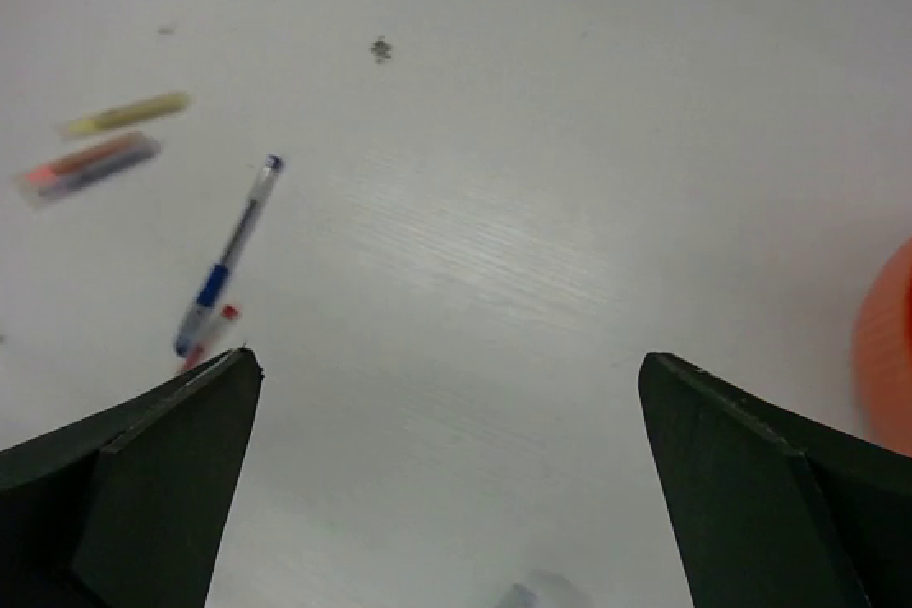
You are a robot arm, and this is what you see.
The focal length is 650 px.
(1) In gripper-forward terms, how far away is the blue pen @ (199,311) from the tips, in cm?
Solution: About 17.9 cm.
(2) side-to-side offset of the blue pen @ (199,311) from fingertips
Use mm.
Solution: 163 mm to the left.
